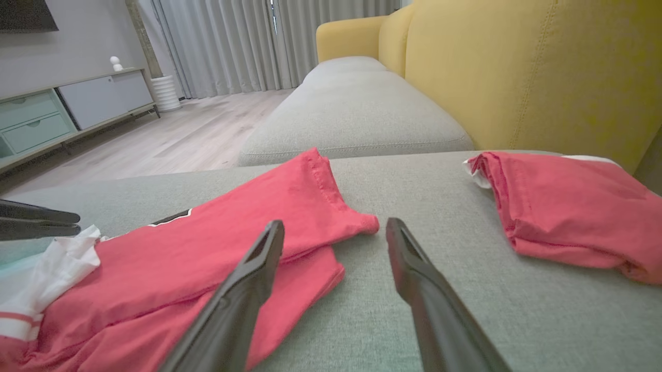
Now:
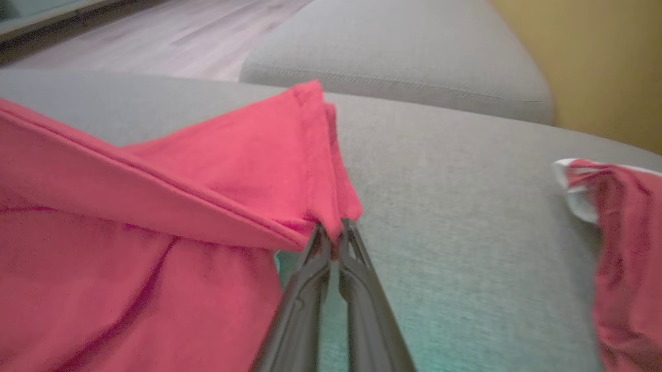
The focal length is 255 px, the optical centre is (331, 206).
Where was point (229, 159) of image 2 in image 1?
[276, 193]
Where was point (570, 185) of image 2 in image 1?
[472, 171]
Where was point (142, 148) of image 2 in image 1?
[215, 201]
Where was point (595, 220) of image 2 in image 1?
[490, 186]
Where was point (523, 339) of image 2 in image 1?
[465, 247]
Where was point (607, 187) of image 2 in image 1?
[484, 163]
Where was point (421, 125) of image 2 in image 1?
[380, 165]
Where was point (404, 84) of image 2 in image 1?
[363, 147]
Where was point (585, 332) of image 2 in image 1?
[501, 238]
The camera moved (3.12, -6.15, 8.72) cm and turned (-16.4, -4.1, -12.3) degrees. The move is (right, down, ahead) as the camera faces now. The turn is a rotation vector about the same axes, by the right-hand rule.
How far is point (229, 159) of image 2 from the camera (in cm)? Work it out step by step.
In image 1: (276, 193)
Lens distortion: small
With the camera's turn undone = (276, 193) rotated by (16.4, 4.1, 12.3) degrees = (304, 107)
Disparity in x = 304 - 229 = 75 px
Pixels from centre = 304 - 331 = -27 px
Depth = (focal length * move right - pixels from centre * move ahead) / disparity = (255 * 3.12 - (-27) * 8.72) / 75 = (795.6 - (-235.44)) / 75 = 1031.04 / 75 = 13.7 cm
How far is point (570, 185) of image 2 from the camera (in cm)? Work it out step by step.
In image 1: (472, 171)
Lens distortion: too large to triangulate
Depth by eye: about 15.3 cm
